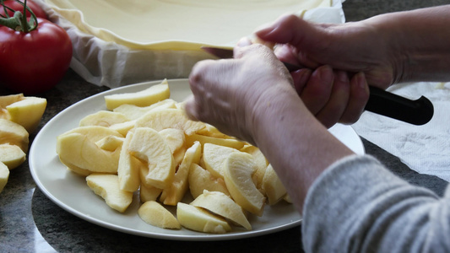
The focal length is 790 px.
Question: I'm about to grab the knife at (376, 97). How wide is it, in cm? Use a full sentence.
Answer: Side to side, the width of the knife at (376, 97) is about 2.0 cm.

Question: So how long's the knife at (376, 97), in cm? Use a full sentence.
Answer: Judging from the image, the knife at (376, 97) is about 19.7 cm long.

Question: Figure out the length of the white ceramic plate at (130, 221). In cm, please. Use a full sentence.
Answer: Judging from the image, the white ceramic plate at (130, 221) is about 28.5 cm long.

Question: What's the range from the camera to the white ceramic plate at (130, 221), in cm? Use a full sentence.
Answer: The white ceramic plate at (130, 221) appears at a camera distance of 63.7 cm.

